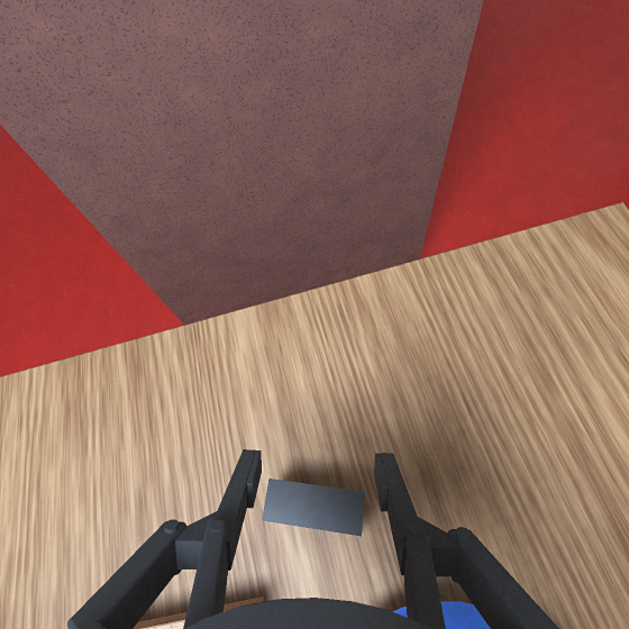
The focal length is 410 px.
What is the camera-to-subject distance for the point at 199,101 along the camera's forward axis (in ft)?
1.779

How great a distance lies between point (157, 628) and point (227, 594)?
48 mm

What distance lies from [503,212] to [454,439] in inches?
39.68

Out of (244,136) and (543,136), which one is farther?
(543,136)

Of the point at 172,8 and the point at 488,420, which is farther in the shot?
the point at 172,8

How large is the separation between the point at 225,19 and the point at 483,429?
0.506m

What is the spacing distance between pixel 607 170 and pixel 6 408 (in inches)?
57.53

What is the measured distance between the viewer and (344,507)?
0.262 metres

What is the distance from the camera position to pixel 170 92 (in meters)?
0.522

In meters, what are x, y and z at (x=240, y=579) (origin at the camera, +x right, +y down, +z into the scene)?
(-0.051, 0.183, 0.283)

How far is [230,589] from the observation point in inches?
11.08

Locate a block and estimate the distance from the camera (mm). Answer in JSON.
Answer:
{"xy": [315, 507], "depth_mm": 263}

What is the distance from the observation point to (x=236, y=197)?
706 mm

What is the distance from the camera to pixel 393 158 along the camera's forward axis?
0.725m

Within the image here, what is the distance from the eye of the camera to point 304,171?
0.696 metres

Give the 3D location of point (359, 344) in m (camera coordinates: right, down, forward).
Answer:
(0.039, 0.025, 0.350)

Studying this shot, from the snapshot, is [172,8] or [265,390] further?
[172,8]

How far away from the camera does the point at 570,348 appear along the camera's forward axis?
1.089 feet
